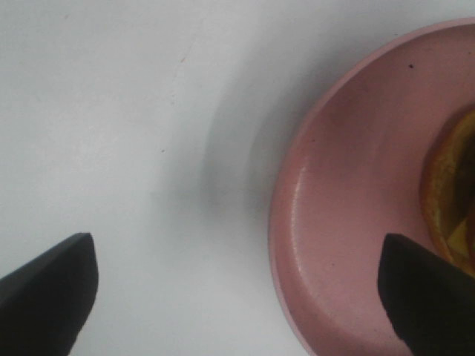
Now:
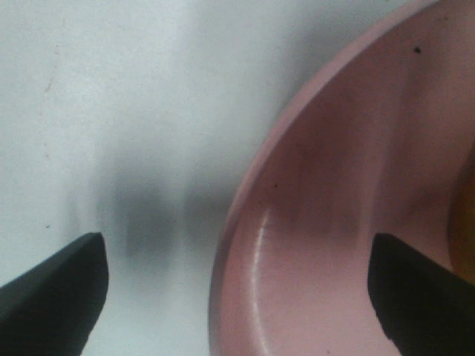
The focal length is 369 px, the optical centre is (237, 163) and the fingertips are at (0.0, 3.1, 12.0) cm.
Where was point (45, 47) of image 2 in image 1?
[187, 34]
